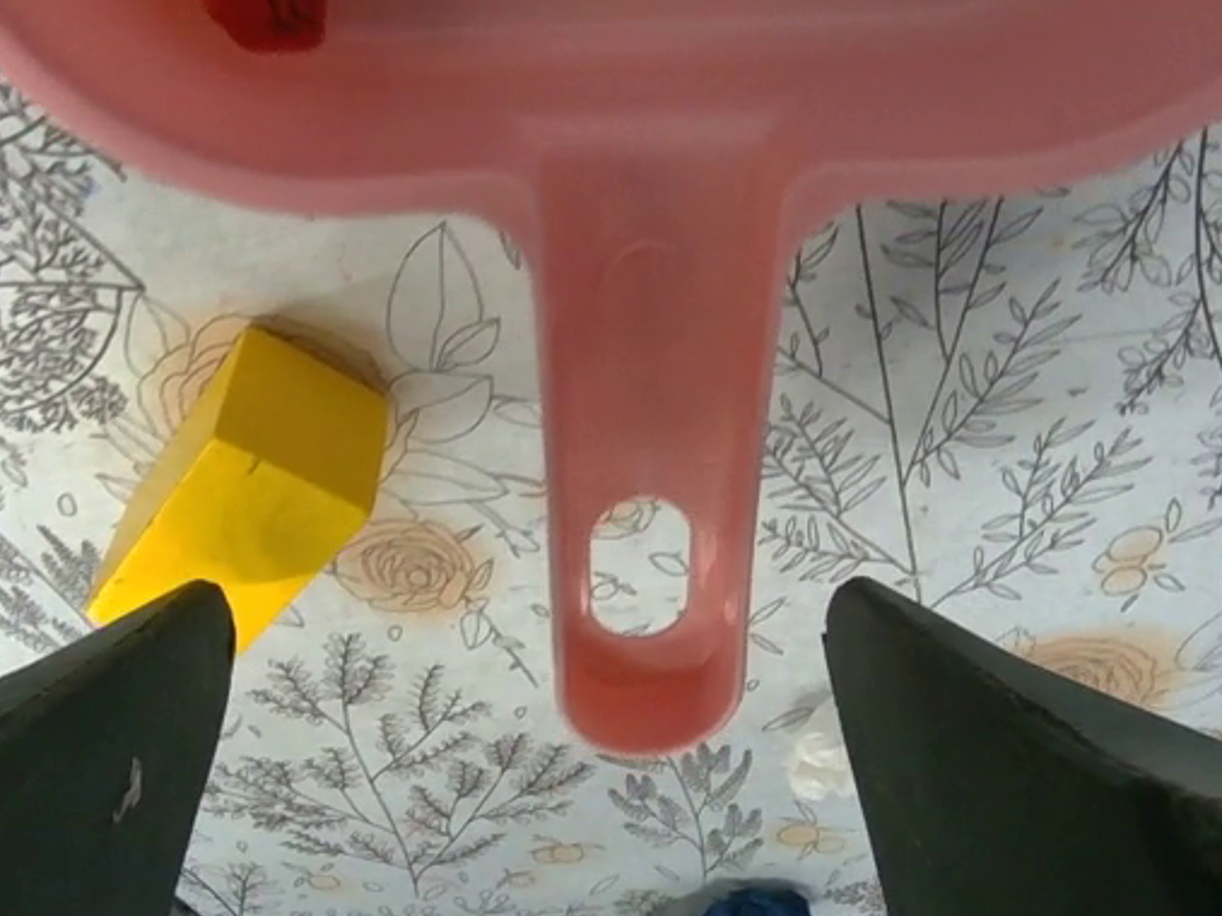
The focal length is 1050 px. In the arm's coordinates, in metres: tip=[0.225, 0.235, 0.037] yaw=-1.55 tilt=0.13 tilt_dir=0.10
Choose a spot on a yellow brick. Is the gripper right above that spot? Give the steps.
Yellow brick: at (249, 505)
Spot straight below the gripper: (530, 450)
Gap right in the picture ≈ -0.040 m
Gap up in the picture ≈ 0.012 m (as if seen from straight overhead; perspective puts the point's pixel below the landing spot)
Picture right, in the arm's axes = (cos(yaw), sin(yaw)) = (cos(-1.55), sin(-1.55)) = (0.021, -1.000)
Picture up, in the arm's axes = (-sin(yaw), cos(yaw)) = (1.000, 0.021)
Move = gap right × picture right + gap up × picture up = -0.040 × (0.021, -1.000) + 0.012 × (1.000, 0.021) = (0.011, 0.040) m
Goal = tip + move = (0.225, 0.235) + (0.011, 0.040) = (0.236, 0.275) m
Distance to move = √(0.011² + 0.040²) = 0.041 m
Lined up (within 0.02 m)? 0.041 ≥ 0.02, so no
